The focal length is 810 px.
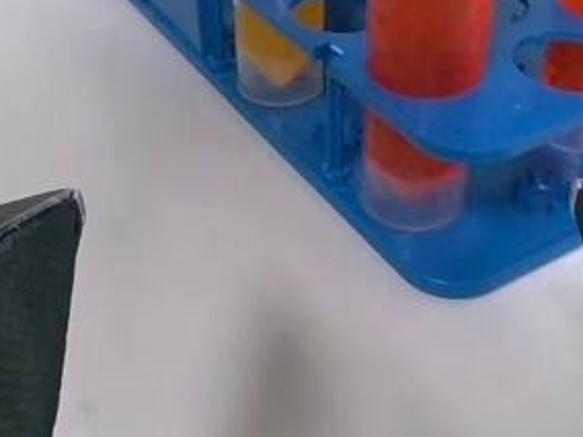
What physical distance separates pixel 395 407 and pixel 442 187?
0.179 ft

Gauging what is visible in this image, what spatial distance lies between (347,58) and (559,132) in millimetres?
51

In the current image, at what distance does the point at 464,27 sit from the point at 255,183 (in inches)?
3.27

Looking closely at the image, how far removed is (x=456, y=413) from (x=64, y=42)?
201 mm

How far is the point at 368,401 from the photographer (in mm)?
174

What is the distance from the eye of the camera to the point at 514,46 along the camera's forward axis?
0.644ft

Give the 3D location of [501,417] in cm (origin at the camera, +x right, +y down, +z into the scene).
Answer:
(4.4, 4.1, 17.0)

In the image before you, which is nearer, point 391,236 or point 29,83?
point 391,236

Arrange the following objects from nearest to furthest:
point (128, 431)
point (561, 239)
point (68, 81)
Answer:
point (128, 431) → point (561, 239) → point (68, 81)

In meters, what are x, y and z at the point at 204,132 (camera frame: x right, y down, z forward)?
(-0.027, -0.027, 0.252)

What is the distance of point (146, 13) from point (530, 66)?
0.156 meters

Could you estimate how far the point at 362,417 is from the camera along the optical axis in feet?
0.561

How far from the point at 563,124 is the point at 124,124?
5.44 inches

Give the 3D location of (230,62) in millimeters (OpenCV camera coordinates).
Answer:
(-20, -51, 267)

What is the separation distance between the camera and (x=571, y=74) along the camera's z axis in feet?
0.668

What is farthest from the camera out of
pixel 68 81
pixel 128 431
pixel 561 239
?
pixel 68 81

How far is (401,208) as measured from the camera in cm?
20.0

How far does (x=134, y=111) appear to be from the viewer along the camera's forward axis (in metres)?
0.260

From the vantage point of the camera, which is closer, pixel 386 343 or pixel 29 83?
pixel 386 343

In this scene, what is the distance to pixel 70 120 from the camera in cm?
25.8

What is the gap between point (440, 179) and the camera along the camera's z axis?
0.638 ft

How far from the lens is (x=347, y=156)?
22.3 centimetres
